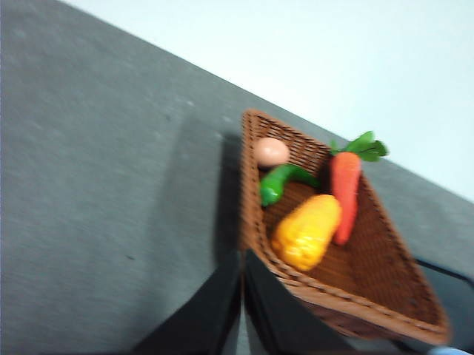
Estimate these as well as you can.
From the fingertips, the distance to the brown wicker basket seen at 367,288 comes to 27cm.
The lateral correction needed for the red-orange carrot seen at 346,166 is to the right.
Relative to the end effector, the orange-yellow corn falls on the right.
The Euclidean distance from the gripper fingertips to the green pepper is 24cm.
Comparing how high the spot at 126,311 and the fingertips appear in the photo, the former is lower.
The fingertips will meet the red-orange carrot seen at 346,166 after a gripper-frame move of 14cm right, 7cm down and 32cm forward.
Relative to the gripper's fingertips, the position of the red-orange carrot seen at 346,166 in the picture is higher.
